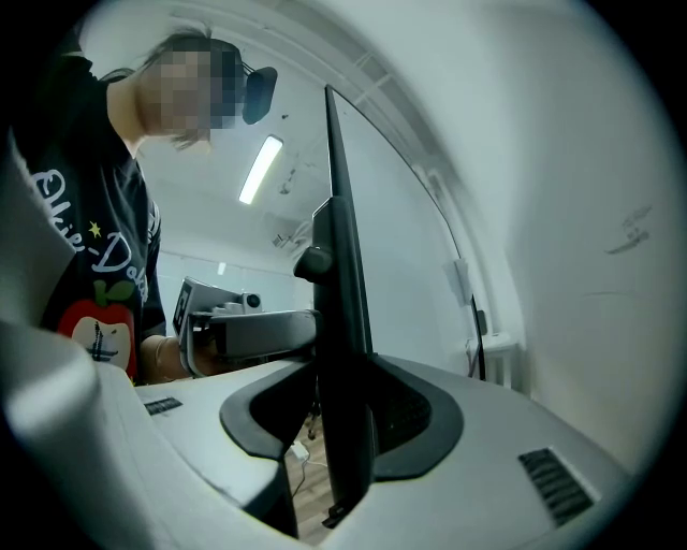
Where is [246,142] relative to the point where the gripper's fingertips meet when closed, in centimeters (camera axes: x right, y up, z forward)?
(-144.6, 196.8, 167.1)

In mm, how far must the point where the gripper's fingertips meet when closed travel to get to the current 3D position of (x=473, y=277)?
1888

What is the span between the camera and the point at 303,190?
2.713 meters

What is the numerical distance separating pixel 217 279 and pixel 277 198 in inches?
75.44

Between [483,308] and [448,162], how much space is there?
78.25 inches

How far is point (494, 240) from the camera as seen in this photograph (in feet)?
4.288

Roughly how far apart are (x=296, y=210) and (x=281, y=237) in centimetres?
78.2

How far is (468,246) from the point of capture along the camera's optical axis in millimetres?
1508

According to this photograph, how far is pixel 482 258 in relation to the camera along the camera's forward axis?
55.39 inches

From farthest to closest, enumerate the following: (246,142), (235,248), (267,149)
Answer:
(235,248) > (246,142) > (267,149)

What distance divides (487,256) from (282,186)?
2.547m

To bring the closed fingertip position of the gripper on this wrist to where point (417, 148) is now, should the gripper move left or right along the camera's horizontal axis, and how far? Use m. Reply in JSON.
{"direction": "right", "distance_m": 1.064}

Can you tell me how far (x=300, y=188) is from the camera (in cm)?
266.4

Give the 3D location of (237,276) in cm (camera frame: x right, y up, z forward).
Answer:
(-210.2, -7.7, 283.1)

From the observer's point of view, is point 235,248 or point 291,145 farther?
point 235,248

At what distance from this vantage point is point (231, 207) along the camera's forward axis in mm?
2970

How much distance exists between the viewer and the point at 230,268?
2780 millimetres

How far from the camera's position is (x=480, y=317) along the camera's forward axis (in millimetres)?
1232

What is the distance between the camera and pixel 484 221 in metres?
1.398

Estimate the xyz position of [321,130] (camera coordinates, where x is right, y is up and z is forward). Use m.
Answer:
(-0.328, 1.956, 1.798)

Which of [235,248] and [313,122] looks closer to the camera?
[313,122]

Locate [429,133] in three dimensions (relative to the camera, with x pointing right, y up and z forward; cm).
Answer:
(120.6, 198.3, 173.4)

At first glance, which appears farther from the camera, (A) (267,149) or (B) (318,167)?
(B) (318,167)

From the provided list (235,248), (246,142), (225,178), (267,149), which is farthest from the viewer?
(235,248)

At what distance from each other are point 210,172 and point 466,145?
3.609 m

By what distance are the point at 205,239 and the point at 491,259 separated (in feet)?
14.649
